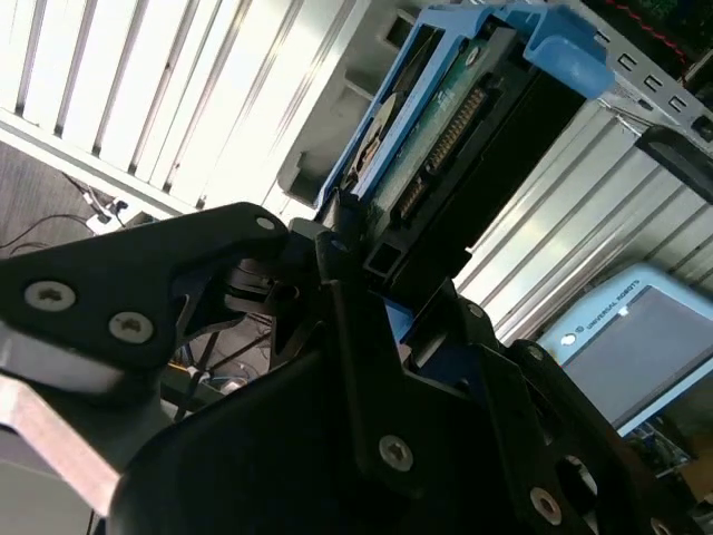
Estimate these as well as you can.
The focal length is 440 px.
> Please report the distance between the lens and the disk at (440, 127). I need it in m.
Approx. 0.117m
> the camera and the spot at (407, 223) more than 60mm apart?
Yes
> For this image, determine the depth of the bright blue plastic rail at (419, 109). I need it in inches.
Approx. 5.5in
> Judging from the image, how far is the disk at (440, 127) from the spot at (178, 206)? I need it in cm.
Approx. 44.8cm
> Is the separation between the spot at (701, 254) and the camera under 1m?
Yes
